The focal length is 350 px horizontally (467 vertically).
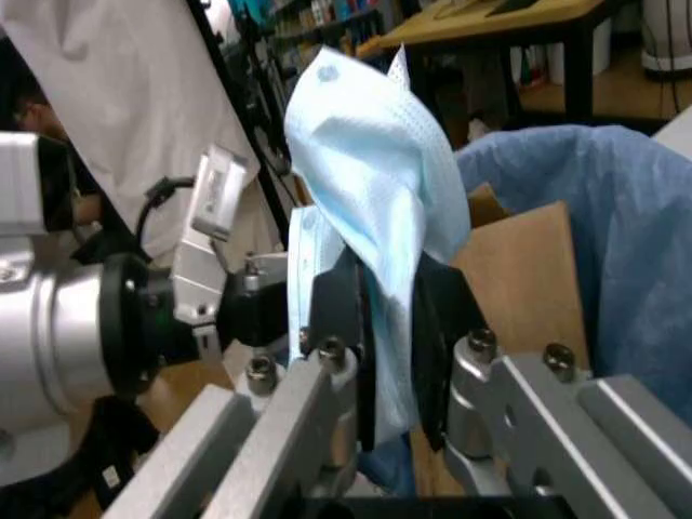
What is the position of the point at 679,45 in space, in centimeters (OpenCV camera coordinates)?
(171.7, -81.9, 176.5)

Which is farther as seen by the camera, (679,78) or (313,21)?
(313,21)

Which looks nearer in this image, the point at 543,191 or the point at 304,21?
the point at 543,191

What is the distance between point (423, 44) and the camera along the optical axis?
1.434m

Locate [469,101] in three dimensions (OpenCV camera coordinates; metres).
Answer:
(0.681, -0.642, 1.866)

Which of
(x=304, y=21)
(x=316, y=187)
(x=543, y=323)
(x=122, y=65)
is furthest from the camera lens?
(x=304, y=21)

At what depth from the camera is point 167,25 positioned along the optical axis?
0.695m

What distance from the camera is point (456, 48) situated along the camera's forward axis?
1291 mm

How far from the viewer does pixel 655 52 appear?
1855 millimetres

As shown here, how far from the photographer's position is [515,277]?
208 millimetres

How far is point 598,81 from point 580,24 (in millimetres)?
1689

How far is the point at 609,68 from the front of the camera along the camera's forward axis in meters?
2.235

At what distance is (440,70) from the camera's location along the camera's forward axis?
213.0 cm

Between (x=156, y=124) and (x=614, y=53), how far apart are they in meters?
2.869

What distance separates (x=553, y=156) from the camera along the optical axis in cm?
20.5

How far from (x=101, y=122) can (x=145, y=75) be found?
4.55 inches

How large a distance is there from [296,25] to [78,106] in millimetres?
2939

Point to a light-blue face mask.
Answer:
(373, 205)
